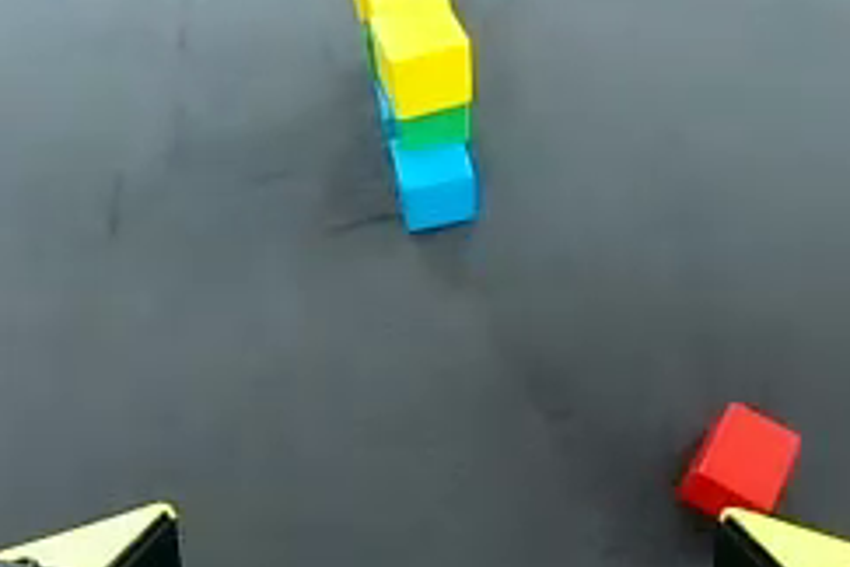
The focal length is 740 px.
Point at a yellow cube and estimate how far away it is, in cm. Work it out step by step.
Location: (421, 43)
Edge pixels: (421, 8), (421, 113)
Span in pixels = 113 − 8 = 105 px
Physical span ≈ 4.0 cm
Distance = focal length × physical span ÷ span in pixels = 740 × 4.0 ÷ 105 = 28.2 cm
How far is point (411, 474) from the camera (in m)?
0.262
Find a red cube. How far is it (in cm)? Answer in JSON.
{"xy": [739, 470], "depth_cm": 22.7}
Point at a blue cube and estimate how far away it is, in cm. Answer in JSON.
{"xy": [435, 180], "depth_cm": 30.1}
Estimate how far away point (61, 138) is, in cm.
36.9
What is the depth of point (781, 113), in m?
0.357
